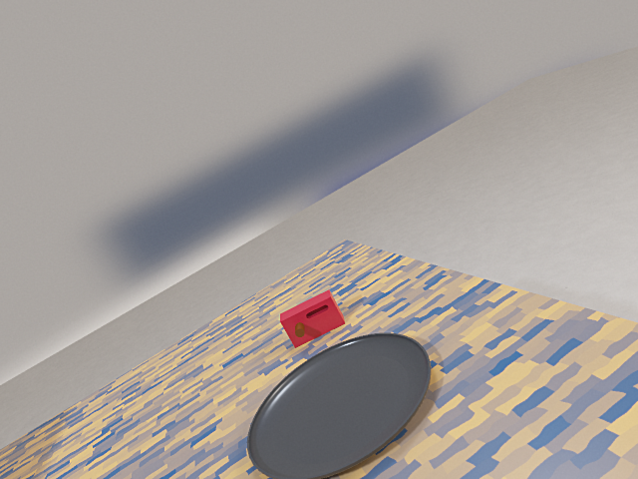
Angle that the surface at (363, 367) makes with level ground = 0°
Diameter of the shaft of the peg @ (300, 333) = 1.1 centimeters
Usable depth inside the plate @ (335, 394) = 1.0 centimeters
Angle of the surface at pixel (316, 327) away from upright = 0°
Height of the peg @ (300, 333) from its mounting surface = 1.7 centimeters
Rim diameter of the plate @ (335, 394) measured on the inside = 16.9 centimeters
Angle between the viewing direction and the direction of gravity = 76°
